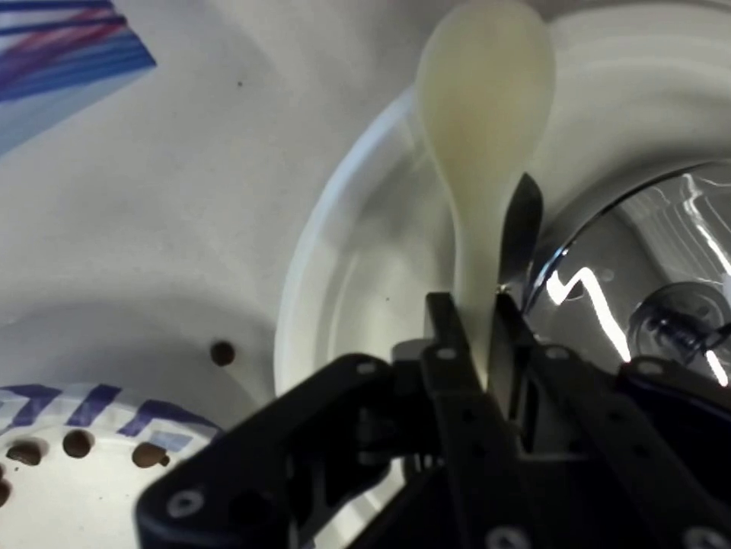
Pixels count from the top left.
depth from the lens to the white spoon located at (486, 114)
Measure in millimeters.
150 millimeters
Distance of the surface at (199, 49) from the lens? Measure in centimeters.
15.8 centimeters
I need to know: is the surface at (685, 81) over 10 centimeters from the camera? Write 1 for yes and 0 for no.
1
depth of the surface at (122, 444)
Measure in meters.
0.185 meters
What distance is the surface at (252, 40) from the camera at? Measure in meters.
0.159 meters
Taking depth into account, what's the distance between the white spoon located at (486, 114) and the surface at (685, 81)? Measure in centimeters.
7.3 centimeters
